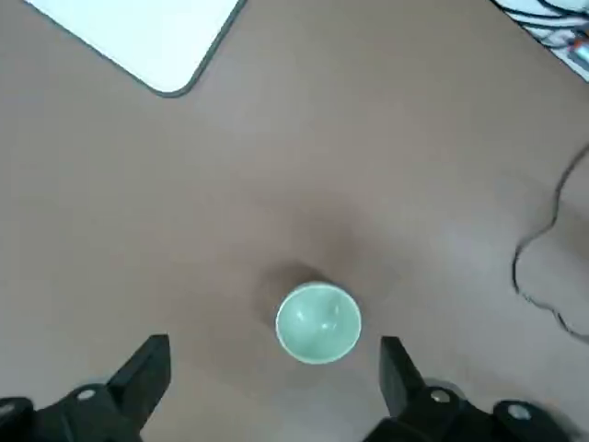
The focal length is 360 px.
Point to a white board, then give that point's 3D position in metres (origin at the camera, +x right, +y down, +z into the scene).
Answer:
[148, 32], at (-0.194, -0.255, 0.466)

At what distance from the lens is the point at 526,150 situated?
51.2 cm

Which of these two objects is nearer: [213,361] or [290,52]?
[290,52]

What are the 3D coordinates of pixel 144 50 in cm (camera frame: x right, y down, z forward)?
(-20.2, -23.4, 47.0)

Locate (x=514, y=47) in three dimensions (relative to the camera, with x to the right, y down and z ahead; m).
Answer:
(0.299, -0.245, 0.484)

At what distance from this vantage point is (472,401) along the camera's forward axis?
0.592m

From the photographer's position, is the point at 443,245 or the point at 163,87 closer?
the point at 163,87

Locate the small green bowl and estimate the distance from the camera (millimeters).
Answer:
[319, 323], 539 millimeters

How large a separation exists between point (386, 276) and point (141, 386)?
1.549 feet

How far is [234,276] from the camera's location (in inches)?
21.33

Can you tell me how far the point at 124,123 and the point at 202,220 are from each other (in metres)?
0.171

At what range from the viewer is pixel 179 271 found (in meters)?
0.538

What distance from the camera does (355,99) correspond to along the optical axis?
494 millimetres

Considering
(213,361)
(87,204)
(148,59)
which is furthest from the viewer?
(213,361)

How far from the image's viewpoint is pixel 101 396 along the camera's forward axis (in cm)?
9.6

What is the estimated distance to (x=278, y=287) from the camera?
0.547 meters

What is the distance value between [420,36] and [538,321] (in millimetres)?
473

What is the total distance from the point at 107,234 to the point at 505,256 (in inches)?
23.68

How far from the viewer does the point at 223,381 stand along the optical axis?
0.577 m
